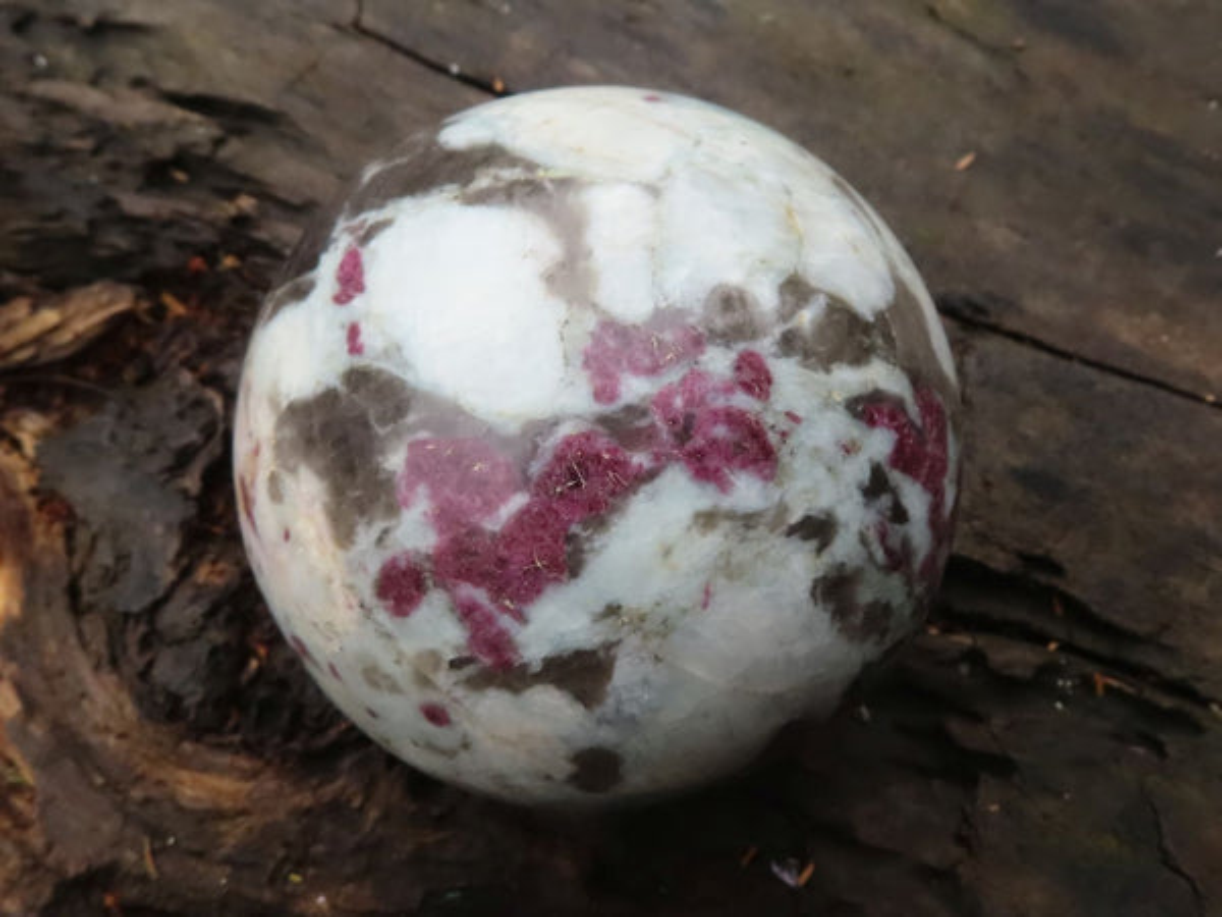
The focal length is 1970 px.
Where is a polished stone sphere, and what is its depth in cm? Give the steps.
Location: (595, 443)
Opposite edges: (284, 626), (907, 259)
Apparent span = sqrt((907 - 284)^2 + (626 - 259)^2) = 723 px
Real span: about 7.4 cm
Depth = focal length * real span / apparent span = 1970 * 7.4 / 723 = 20.2 cm
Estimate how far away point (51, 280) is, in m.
0.274
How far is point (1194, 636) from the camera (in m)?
0.252
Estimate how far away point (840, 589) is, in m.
0.204
